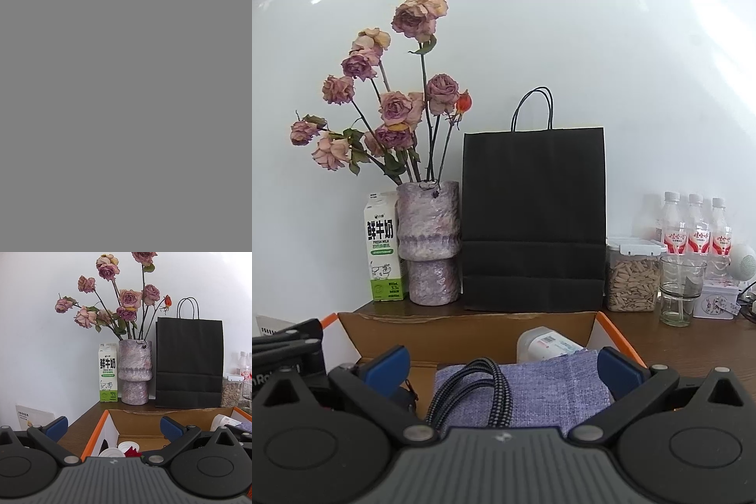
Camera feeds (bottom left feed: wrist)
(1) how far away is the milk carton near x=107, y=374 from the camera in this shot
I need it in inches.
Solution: 22.0 in
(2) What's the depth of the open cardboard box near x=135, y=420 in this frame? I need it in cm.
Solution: 31.4 cm
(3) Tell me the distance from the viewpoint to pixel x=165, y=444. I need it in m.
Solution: 0.288 m
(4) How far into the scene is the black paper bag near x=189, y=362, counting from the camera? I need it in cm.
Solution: 47.7 cm
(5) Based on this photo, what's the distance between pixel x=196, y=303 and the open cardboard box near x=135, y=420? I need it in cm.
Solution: 54.8 cm
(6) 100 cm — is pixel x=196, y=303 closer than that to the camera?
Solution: Yes
